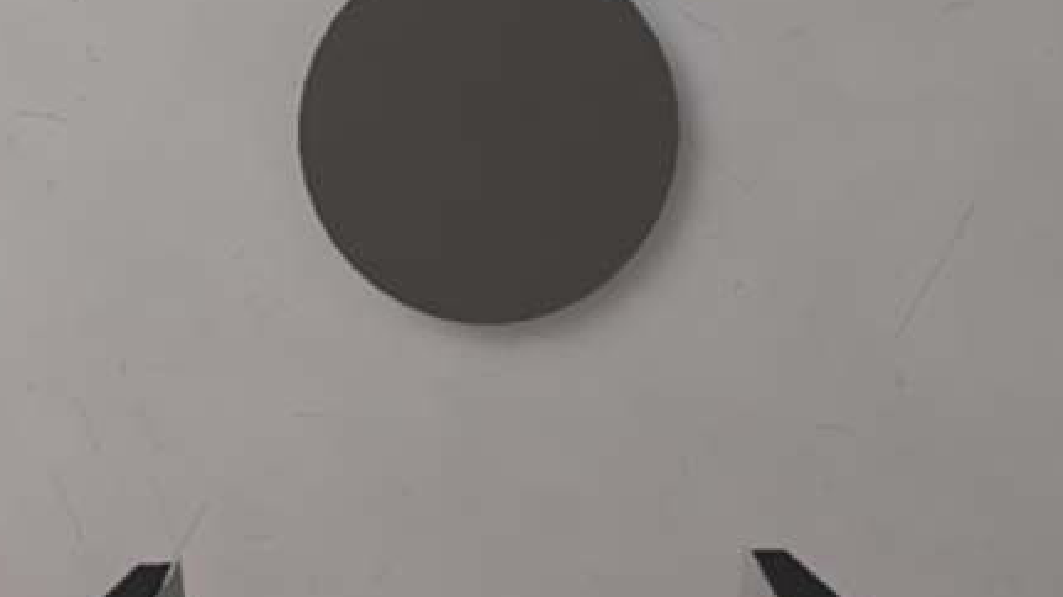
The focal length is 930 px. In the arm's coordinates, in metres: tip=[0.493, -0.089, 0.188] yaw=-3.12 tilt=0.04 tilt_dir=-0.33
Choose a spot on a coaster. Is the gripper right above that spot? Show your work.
Coaster: at (489, 129)
Spot straight below the gripper: (475, 336)
Offset right in the picture ≈ 0.005 m
Offset up in the picture ≈ 0.059 m
Picture right, in the arm's axes = (cos(yaw), sin(yaw)) = (cos(-3.12), sin(-3.12)) = (-1.000, -0.022)
Picture up, in the arm's axes = (-sin(yaw), cos(yaw)) = (0.022, -1.000)
Move = offset right × picture right + offset up × picture up = 0.005 × (-1.000, -0.022) + 0.059 × (0.022, -1.000) = (-0.004, -0.059) m
Goal = tip + move = (0.493, -0.089) + (-0.004, -0.059) = (0.489, -0.148) m
Distance to move = √((-0.004)² + (-0.059)²) = 0.059 m
Lined up (within 0.02 m)? 0.059 ≥ 0.02, so no
